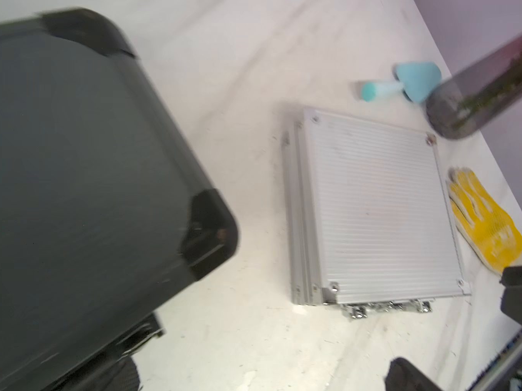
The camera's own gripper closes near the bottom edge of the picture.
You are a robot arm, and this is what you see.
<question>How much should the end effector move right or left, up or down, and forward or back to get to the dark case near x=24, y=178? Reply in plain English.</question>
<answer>It needs 14.7 centimeters to the left, 4.1 centimeters up and 8.9 centimeters forward.</answer>
